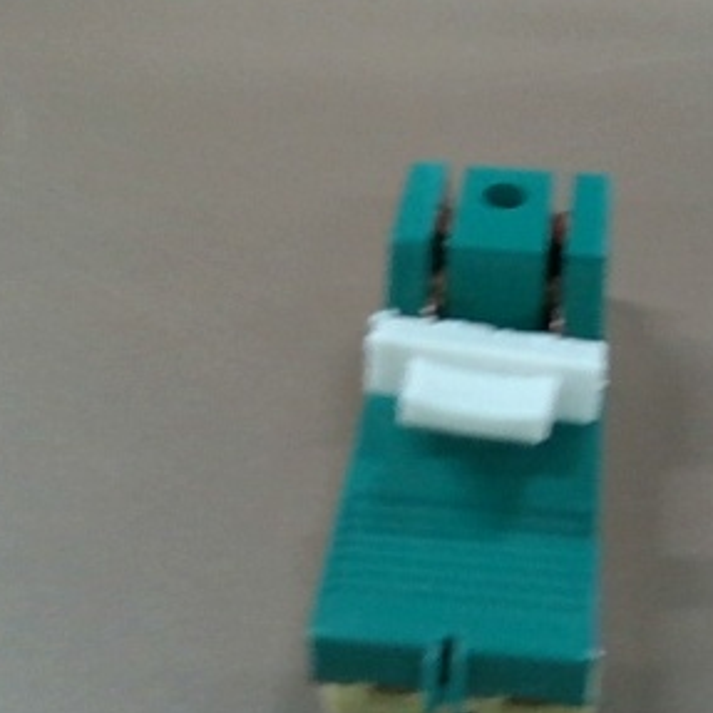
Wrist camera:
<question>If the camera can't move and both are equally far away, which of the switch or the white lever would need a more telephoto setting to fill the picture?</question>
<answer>the white lever</answer>
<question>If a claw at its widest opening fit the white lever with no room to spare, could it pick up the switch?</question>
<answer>no</answer>
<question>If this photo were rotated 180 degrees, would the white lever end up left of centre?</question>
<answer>yes</answer>
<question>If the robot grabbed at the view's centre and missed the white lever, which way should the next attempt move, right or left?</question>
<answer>right</answer>
